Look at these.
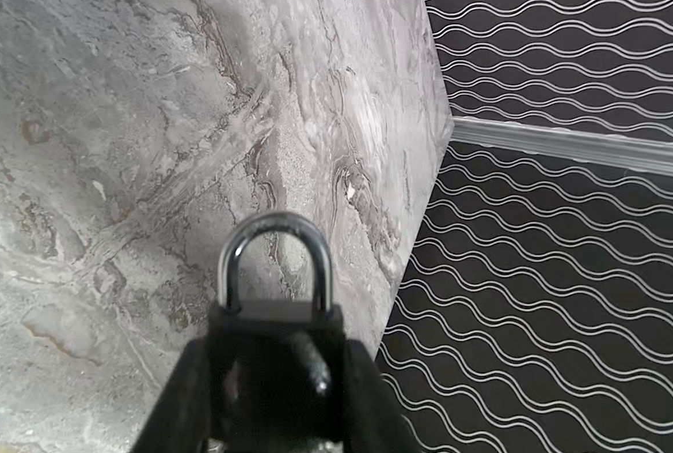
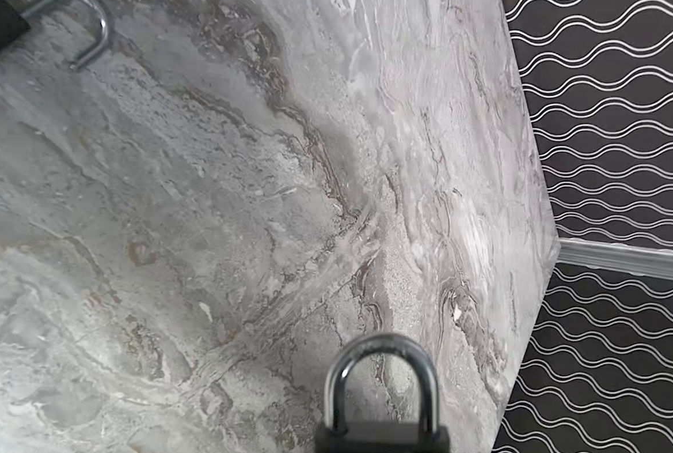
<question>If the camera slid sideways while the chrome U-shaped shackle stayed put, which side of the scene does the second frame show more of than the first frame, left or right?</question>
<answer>left</answer>
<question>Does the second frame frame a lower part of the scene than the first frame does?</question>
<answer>no</answer>
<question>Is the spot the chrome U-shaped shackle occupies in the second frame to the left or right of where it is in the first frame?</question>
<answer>right</answer>
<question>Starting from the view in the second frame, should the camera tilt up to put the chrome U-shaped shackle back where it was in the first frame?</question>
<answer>no</answer>
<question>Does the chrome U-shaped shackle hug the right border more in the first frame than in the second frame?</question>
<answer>no</answer>
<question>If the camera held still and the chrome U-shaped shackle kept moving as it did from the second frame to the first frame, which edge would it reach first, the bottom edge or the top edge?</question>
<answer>the top edge</answer>
